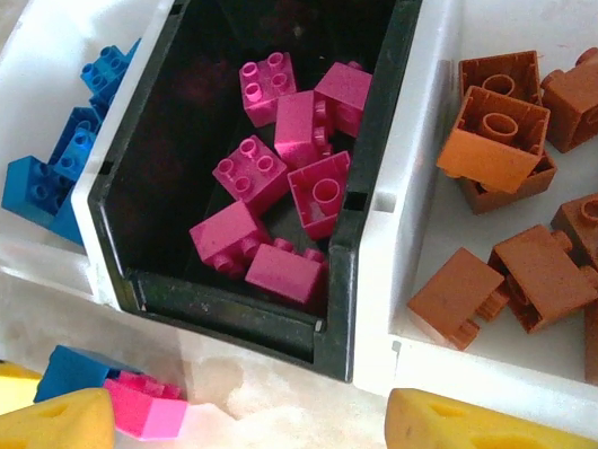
From where the picture was taken, the black container is about 9.4 inches away.
For the pink lego brick at (253, 174), the width is 1.2 inches.
Measured in 3D, the distance from the hot-pink square plastic brick at (228, 238) to the pink lego brick at (253, 174) is 1.7 inches.
